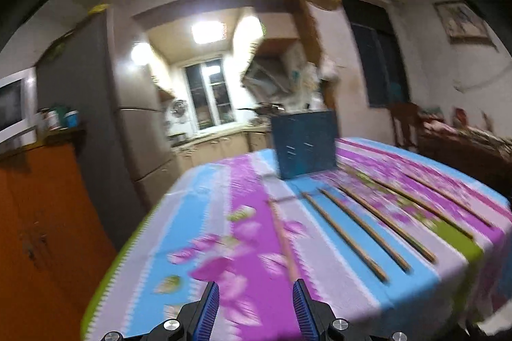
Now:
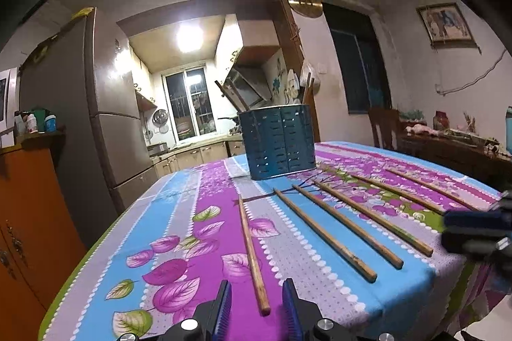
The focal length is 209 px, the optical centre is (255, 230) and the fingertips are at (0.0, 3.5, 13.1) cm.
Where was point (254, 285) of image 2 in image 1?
[290, 281]
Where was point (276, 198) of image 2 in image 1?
[304, 201]
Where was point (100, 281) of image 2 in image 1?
[144, 276]
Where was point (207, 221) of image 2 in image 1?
[243, 221]
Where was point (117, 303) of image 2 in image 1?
[166, 297]
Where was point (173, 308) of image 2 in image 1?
[222, 302]
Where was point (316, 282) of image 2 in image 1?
[341, 280]
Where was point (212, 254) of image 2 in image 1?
[251, 253]
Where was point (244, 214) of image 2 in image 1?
[276, 216]
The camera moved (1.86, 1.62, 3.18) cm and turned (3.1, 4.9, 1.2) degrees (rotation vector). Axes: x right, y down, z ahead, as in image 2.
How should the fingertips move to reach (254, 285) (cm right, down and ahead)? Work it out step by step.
In image 1: (290, 281)
Lens distortion: too large to triangulate
Estimated depth ≈ 15.2 cm
Right of the camera = (x - centre x) · depth / focal length = (254 - 255) · 15.2 / 209 = -0.1 cm
Down from the camera = (y - centre y) · depth / focal length = (285 - 230) · 15.2 / 209 = 4.0 cm
Offset = (right, down, depth) - fingertips = (-0.1, 4.0, 15.2) - (0.0, 3.5, 13.1) = (-0.1, 0.5, 2.1) cm
Between the fingers? no
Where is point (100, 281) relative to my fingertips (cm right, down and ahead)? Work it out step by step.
In image 1: (144, 276)
Lens distortion: too large to triangulate
Estimated depth ≈ 19.0 cm
Right of the camera ≈ -18.1 cm
Down from the camera ≈ 6.0 cm
Offset = (right, down, depth) - fingertips = (-18.1, 6.0, 19.0) - (0.0, 3.5, 13.1) = (-18.1, 2.5, 5.9) cm
Between the fingers? no
